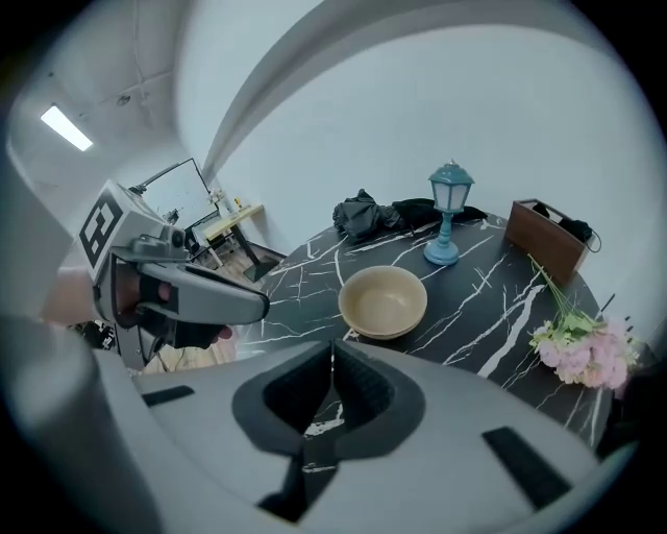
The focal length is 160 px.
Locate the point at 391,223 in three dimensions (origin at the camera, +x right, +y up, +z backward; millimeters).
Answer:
(165, 116, -421)

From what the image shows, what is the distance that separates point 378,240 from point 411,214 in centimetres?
11.4

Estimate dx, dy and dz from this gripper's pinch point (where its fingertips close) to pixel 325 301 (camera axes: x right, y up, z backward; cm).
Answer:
(-0.7, -1.8, -18.7)

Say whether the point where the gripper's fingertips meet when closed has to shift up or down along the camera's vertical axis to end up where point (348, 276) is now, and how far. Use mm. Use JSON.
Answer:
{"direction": "up", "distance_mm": 27}

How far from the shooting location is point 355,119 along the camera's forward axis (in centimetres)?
48.5

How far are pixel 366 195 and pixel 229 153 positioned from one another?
166.4 centimetres

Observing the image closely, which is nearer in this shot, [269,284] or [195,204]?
[269,284]

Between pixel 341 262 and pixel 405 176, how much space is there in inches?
17.57

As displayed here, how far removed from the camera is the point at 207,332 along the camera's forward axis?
11.2cm

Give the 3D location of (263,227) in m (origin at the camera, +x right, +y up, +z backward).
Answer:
(-0.832, 0.439, -1.762)

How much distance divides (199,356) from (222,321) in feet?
5.612

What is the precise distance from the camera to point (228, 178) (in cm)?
159.4

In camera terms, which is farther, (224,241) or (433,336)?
(224,241)

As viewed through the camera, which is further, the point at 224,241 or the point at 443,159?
the point at 224,241

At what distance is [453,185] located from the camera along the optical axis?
18.9 cm

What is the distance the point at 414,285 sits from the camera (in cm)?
22.1

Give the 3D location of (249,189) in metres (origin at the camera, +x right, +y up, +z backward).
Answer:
(-0.844, 0.764, -1.397)

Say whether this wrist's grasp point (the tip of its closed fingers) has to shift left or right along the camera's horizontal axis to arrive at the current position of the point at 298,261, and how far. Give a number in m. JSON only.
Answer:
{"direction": "left", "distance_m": 0.089}

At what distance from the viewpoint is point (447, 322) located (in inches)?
7.74

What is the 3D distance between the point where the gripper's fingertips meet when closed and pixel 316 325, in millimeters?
161

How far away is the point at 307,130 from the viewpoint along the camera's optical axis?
63.9 cm

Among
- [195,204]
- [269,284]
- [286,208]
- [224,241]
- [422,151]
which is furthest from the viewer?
[224,241]

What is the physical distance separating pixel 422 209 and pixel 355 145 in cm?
42.1

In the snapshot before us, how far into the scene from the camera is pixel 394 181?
57.0 centimetres

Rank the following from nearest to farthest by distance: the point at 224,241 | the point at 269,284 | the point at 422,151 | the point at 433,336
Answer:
the point at 433,336 < the point at 269,284 < the point at 422,151 < the point at 224,241

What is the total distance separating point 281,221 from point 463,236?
1348 millimetres

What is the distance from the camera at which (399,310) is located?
23.0 cm
